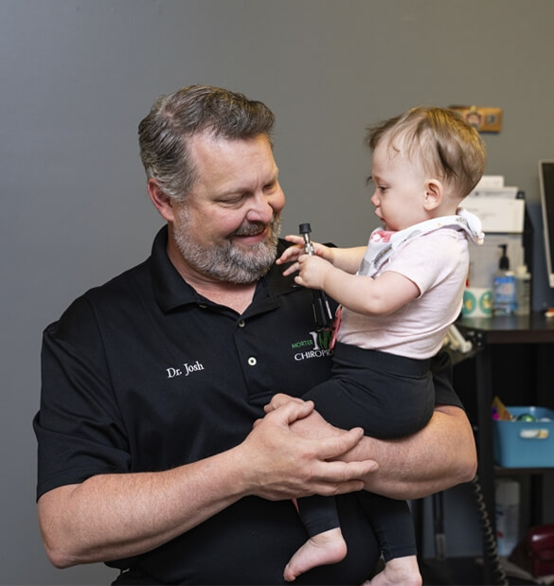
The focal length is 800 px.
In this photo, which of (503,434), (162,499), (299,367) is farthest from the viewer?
(503,434)

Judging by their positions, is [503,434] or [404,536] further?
[503,434]

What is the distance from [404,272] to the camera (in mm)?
1366

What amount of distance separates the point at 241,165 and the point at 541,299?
1.89m

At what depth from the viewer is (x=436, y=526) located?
10.1 ft

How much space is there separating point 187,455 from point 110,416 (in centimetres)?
17

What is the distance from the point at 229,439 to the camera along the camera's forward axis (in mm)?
1588

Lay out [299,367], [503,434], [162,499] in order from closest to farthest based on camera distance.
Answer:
[162,499]
[299,367]
[503,434]

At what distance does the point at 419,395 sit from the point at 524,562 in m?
1.81

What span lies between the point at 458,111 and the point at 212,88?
1.62 meters

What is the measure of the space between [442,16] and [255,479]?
225 cm

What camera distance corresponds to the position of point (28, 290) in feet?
8.92

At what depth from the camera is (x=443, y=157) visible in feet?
4.65

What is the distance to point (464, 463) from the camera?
1.60 metres

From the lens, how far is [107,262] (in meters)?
2.76

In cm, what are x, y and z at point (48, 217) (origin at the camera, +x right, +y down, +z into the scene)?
(-78, -26, 271)

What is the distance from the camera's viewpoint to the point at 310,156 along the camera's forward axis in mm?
2955

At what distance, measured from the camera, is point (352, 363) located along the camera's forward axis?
148cm

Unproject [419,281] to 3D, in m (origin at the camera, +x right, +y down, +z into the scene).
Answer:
(0.24, -0.02, 1.36)

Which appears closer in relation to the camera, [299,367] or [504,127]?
[299,367]

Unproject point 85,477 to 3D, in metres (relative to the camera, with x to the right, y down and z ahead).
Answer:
(-0.35, 0.34, 1.46)

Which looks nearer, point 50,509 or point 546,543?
point 50,509
